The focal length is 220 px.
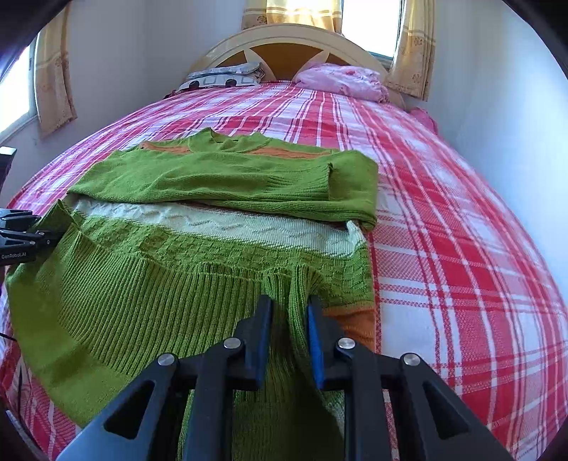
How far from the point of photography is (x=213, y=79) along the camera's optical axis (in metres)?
1.11

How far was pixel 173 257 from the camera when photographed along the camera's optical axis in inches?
5.65

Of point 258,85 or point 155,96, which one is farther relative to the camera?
point 155,96

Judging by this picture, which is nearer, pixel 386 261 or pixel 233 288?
pixel 233 288

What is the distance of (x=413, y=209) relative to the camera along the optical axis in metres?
0.23

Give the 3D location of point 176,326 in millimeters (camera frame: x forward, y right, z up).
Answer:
(110, -64, -48)

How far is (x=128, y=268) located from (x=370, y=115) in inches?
30.83

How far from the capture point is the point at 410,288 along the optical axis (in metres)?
0.15

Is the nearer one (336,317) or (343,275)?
(336,317)

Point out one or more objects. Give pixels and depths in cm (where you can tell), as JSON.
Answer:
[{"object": "dotted pillow", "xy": [223, 76], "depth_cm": 110.9}, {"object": "pink pillow", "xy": [340, 83], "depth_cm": 98.5}, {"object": "headboard", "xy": [284, 46]}]

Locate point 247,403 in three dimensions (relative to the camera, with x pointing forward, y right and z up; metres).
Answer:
(0.085, -0.019, -0.078)

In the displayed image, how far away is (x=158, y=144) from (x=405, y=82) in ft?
5.69

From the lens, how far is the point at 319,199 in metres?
0.19

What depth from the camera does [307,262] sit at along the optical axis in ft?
0.48

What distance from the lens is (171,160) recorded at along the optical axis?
0.25 meters

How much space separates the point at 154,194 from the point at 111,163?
0.573 feet

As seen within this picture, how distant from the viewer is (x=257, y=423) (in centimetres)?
7.9

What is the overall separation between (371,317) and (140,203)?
9.19 inches
